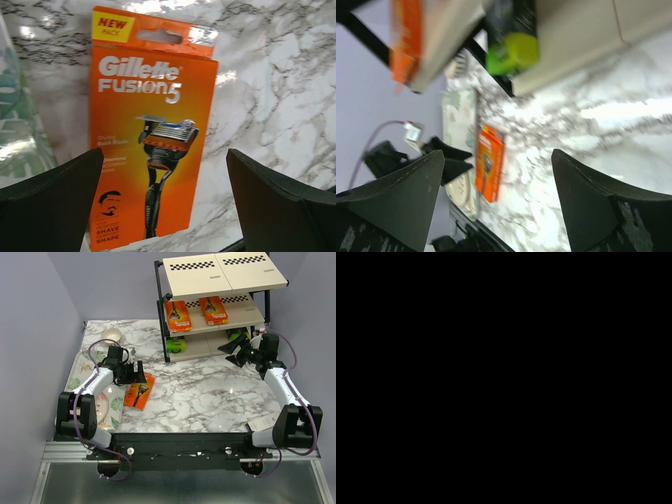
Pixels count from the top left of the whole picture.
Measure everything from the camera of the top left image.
Relative to the camera, the point at <334, 199> sits at a depth of 6.5 cm.
The difference in camera distance, the point at <212, 235> minus the point at <49, 135>, is 12.3 cm.
Measured from the camera, the pack near <152, 129> is 18.2 cm away.
The distance from the pack near <152, 129> to the point at <212, 235> is 20.1 cm.
